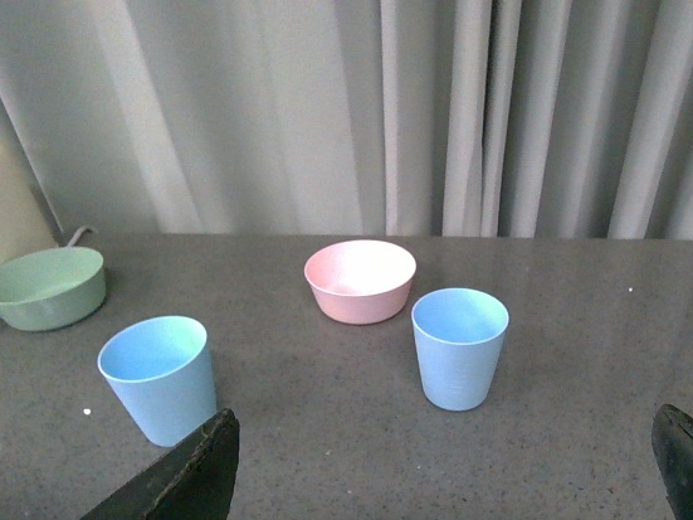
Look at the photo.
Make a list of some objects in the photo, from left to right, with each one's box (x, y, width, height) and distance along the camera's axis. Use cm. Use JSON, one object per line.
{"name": "green bowl", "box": [0, 247, 106, 84], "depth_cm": 58.5}
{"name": "light blue cup", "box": [98, 316, 118, 131], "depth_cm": 40.9}
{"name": "pink bowl", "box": [304, 240, 112, 85], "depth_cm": 59.2}
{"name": "light blue cup", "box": [411, 288, 98, 122], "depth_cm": 44.2}

